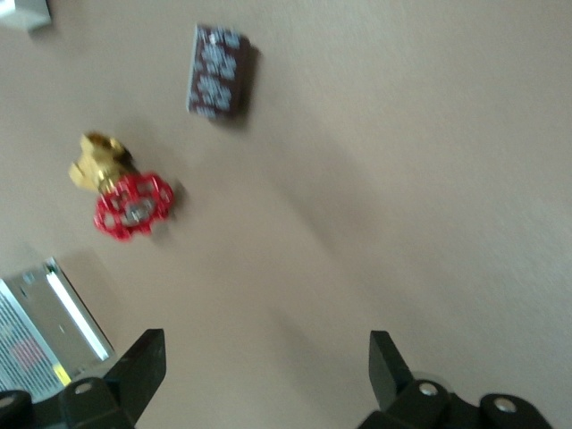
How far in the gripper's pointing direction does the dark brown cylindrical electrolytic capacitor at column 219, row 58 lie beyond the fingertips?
3.5 cm

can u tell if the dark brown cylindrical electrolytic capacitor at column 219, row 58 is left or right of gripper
left

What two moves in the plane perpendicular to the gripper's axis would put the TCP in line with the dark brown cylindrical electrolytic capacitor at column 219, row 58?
left 2.7 cm, up 14.6 cm

